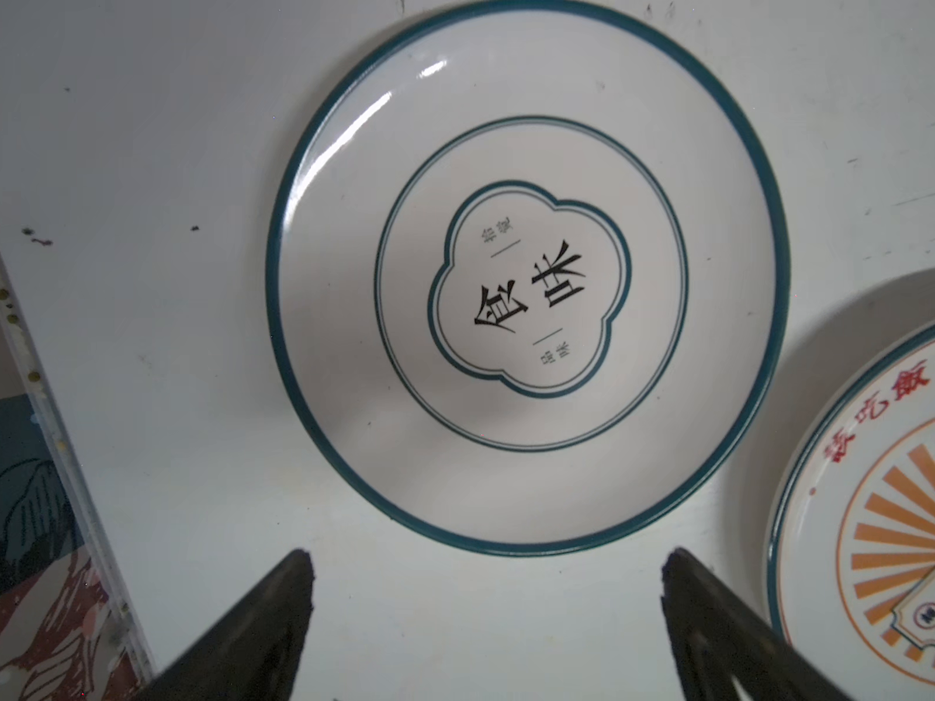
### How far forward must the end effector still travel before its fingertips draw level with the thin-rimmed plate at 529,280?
3.3 inches

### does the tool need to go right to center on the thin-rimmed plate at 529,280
Yes

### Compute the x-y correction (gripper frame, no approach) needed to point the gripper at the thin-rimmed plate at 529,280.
Right 0.7 inches; up 1.6 inches

